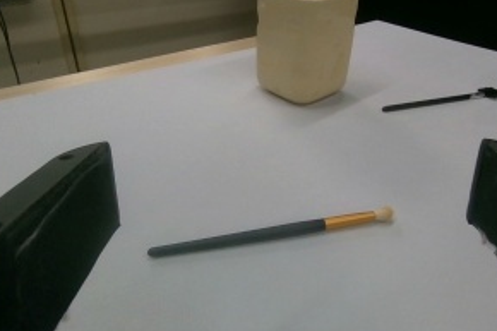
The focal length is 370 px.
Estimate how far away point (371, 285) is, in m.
0.204
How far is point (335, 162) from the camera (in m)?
0.306
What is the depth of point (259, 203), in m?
0.262
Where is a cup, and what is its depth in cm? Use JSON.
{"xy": [307, 9], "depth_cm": 33.7}
